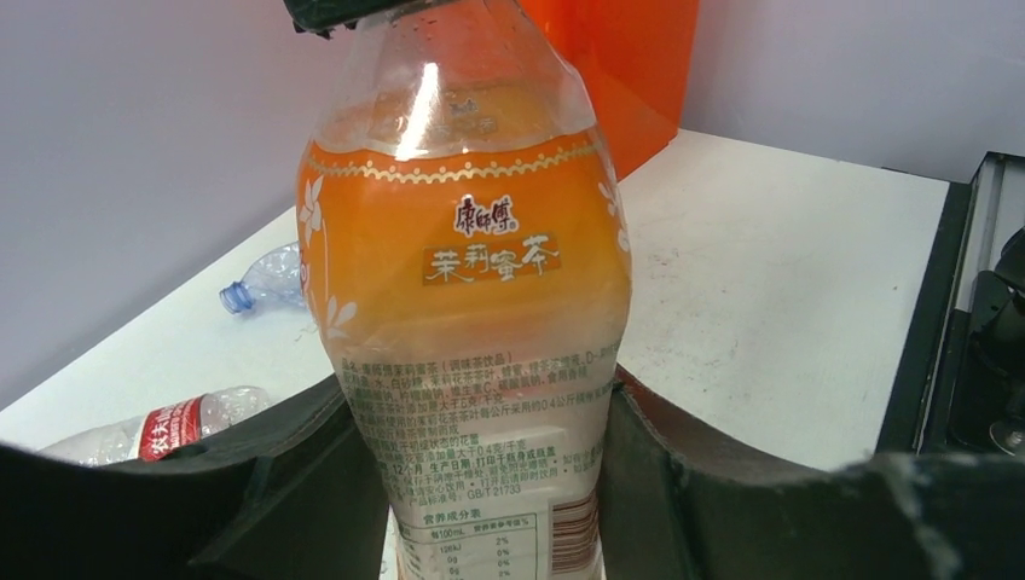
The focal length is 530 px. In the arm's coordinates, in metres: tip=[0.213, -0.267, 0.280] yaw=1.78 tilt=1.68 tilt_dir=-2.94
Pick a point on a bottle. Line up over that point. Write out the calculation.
Bottle: at (464, 242)
Spot straight below the gripper: (491, 355)
Gap right in the picture ≈ 0.006 m (measured in the arm's xy plane; from this camera angle, the point appears left of the landing spot)
Gap up in the picture ≈ -0.028 m (measured in the arm's xy plane; from this camera angle, the point appears above the landing spot)
Picture right, in the arm's axes = (cos(yaw), sin(yaw)) = (cos(1.78), sin(1.78)) = (-0.208, 0.978)
Picture up, in the arm's axes = (-sin(yaw), cos(yaw)) = (-0.978, -0.208)
Move = gap right * picture right + gap up * picture up = 0.006 * (-0.208, 0.978) + (-0.028) * (-0.978, -0.208) = (0.026, 0.012) m
New position = tip + move = (0.213, -0.267) + (0.026, 0.012) = (0.239, -0.255) m
Length of the move = sqrt(0.026^2 + 0.012^2) = 0.029 m
Lined up already (within 0.02 m)? 0.029 >= 0.02, so no
